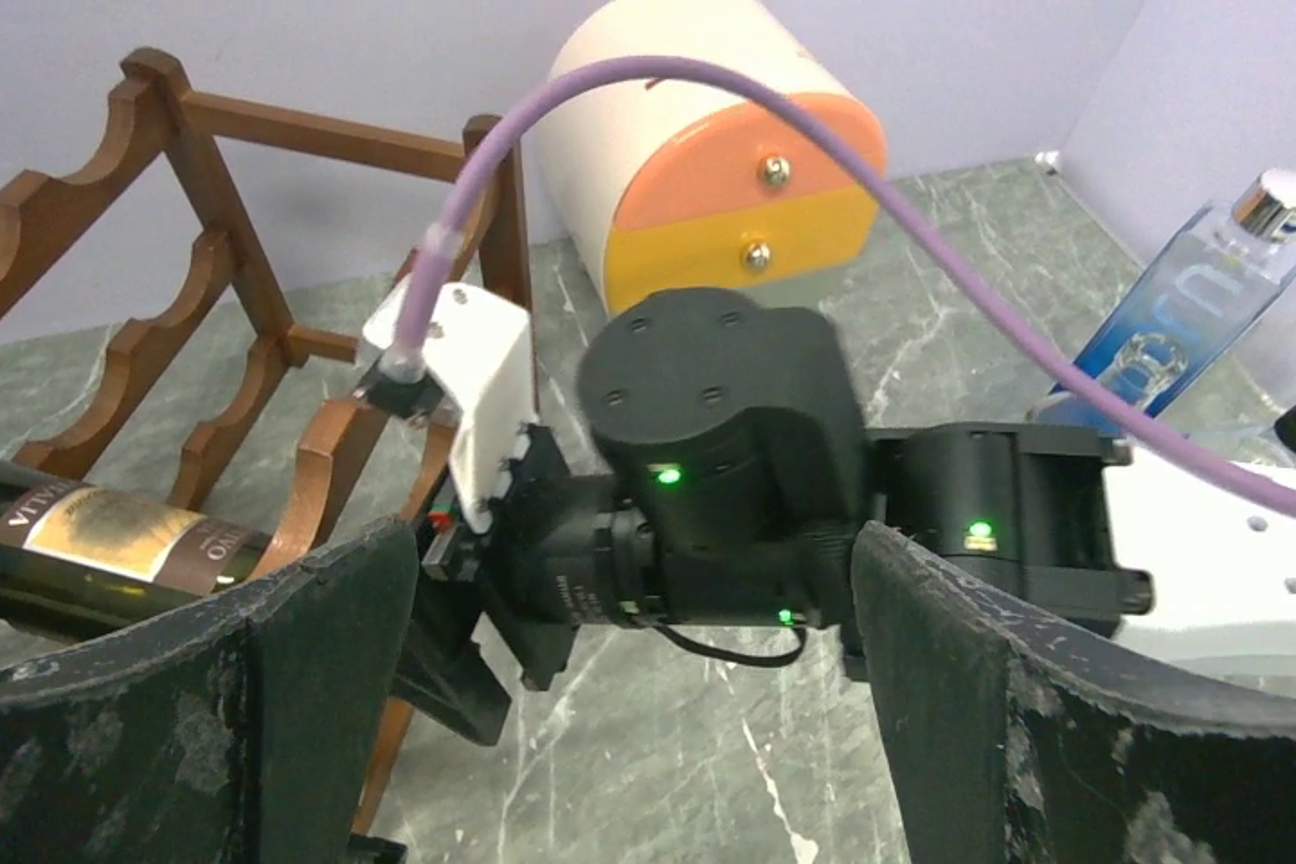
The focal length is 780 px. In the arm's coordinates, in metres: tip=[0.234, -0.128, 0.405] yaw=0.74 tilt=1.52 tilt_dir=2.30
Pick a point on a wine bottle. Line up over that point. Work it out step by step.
Wine bottle: at (63, 557)
Going straight down, the gripper lands at: (582, 848)
Gap right in the picture: about -0.244 m
Gap up in the picture: about 0.084 m
Picture right, in the arm's axes = (cos(yaw), sin(yaw)) = (cos(0.74), sin(0.74)) = (0.738, 0.674)
Picture up, in the arm's axes = (-sin(yaw), cos(yaw)) = (-0.674, 0.738)
Move = gap right * picture right + gap up * picture up = -0.244 * (0.738, 0.674) + 0.084 * (-0.674, 0.738) = (-0.237, -0.102) m
Target = tip + move = (0.234, -0.128) + (-0.237, -0.102) = (-0.003, -0.230) m
Distance to move = sqrt((-0.237)^2 + (-0.102)^2) = 0.258 m
Lined up to begin with (within 0.02 m)? 0.258 >= 0.02, so no
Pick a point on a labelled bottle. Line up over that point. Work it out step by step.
Labelled bottle: at (1230, 260)
Going straight down, the gripper lands at: (582, 848)
Gap right in the picture: about 0.318 m
Gap up in the picture: about 0.246 m
Picture right, in the arm's axes = (cos(yaw), sin(yaw)) = (cos(0.74), sin(0.74)) = (0.738, 0.674)
Picture up, in the arm's axes = (-sin(yaw), cos(yaw)) = (-0.674, 0.738)
Move = gap right * picture right + gap up * picture up = 0.318 * (0.738, 0.674) + 0.246 * (-0.674, 0.738) = (0.069, 0.396) m
Target = tip + move = (0.234, -0.128) + (0.069, 0.396) = (0.303, 0.268) m
Distance to move = sqrt(0.069^2 + 0.396^2) = 0.402 m
Lined up to begin with (within 0.02 m)? 0.402 >= 0.02, so no
